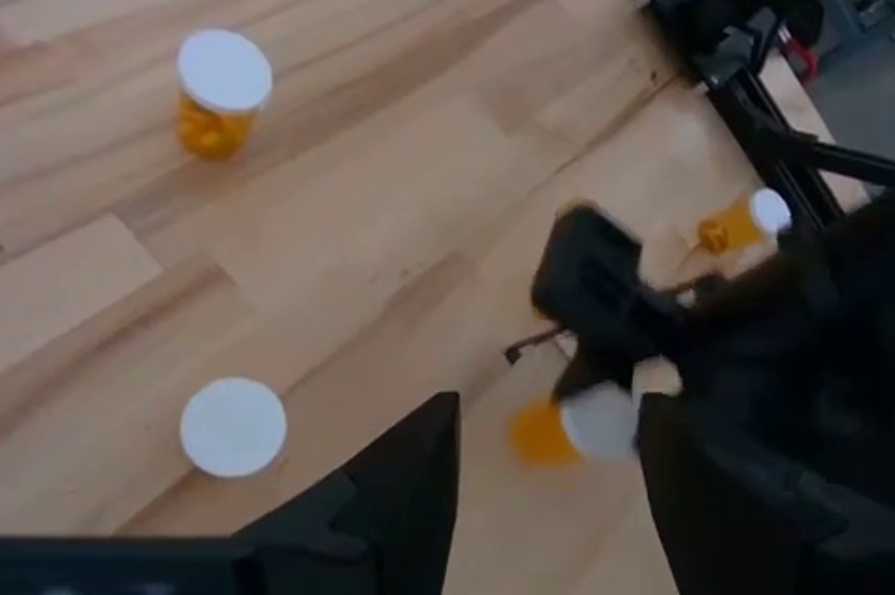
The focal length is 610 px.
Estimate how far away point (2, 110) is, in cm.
31.0
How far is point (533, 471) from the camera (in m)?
0.429
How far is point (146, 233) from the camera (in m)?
0.333
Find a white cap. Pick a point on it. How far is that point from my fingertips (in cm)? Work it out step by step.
Where the fingertips would meet: pixel (558, 423), depth ~ 11.0 cm
White cap: pixel (224, 64), depth ~ 30.9 cm
Ahead = object depth - fingertip depth = 30.9 - 11.0 = 19.9 cm
Right of the fingertips ~ -15.4 cm
Down from the fingertips ~ -15.0 cm
Straight-line distance = sqrt(ahead**2 + right**2 + down**2) = sqrt(19.9**2 + (-15.4)**2 + (-15.0)**2) = 29.3 cm
